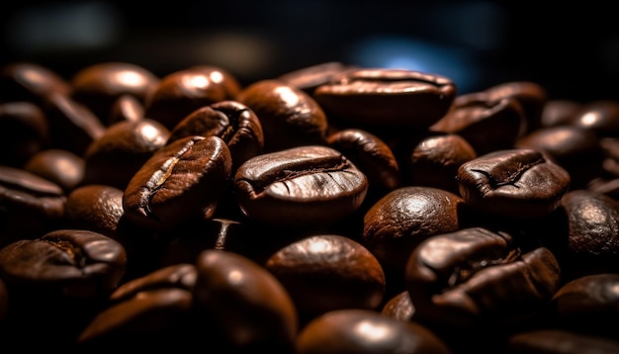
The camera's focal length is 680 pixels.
1. Given 9.3cm, is the glossy coffee bean at column 479, row 279 nearer the camera than that?
[1] Yes
[2] No
[1] Yes
2. For this image, determine the depth of the surface at column 232, row 298.
[1] 8.6cm
[2] 4.5cm
[2] 4.5cm
3. What's the range from the camera to the surface at column 56, row 221?
[1] 4.0cm
[2] 9.6cm
[3] 6.2cm
[3] 6.2cm
4. How far does the surface at column 237, row 158 lie from the point of view of this shot?
[1] 3.0cm
[2] 1.6cm
[3] 5.8cm
[3] 5.8cm
5. Give me the depth of the surface at column 23, row 256.
[1] 5.2cm
[2] 7.7cm
[1] 5.2cm
6. Please estimate how far the glossy coffee bean at column 479, row 279 lies from the surface at column 237, row 158.
2.2cm
